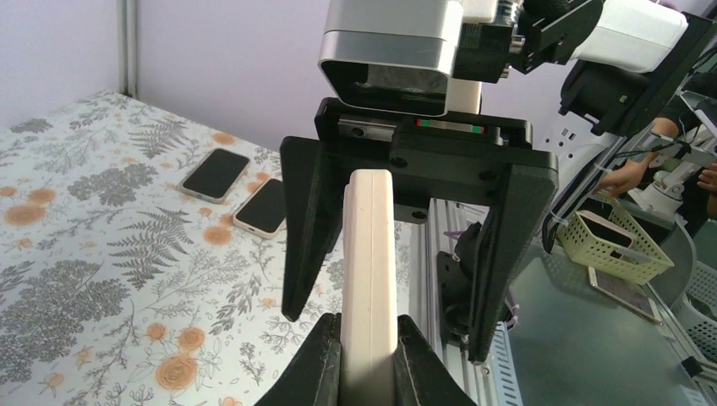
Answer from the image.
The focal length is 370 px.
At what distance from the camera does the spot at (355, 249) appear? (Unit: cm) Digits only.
9.0
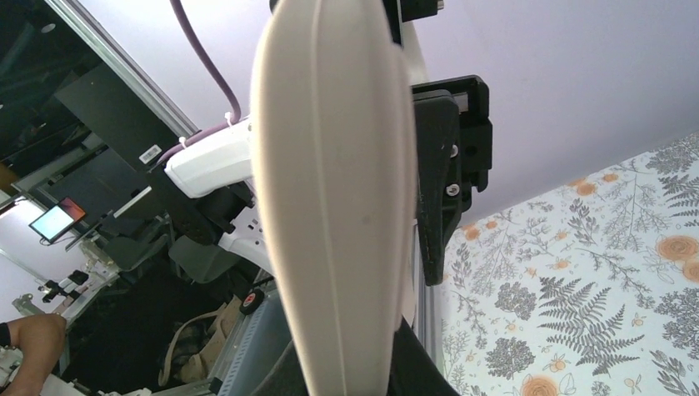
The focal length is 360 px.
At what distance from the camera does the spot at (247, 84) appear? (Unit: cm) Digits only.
67.8
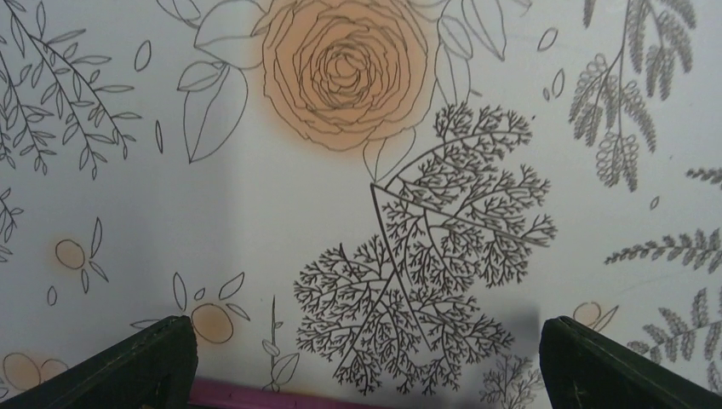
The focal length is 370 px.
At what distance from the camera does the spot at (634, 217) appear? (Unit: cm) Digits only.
9.2
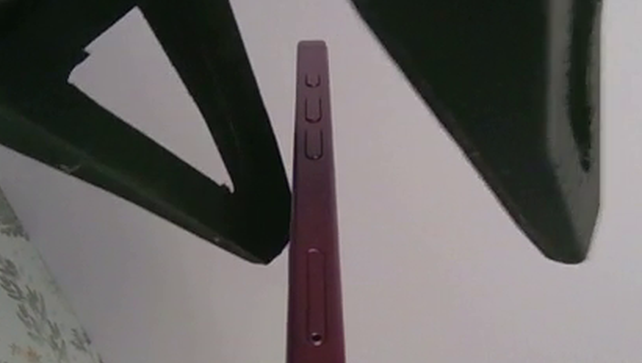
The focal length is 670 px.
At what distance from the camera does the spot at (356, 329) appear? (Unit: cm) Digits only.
51.7
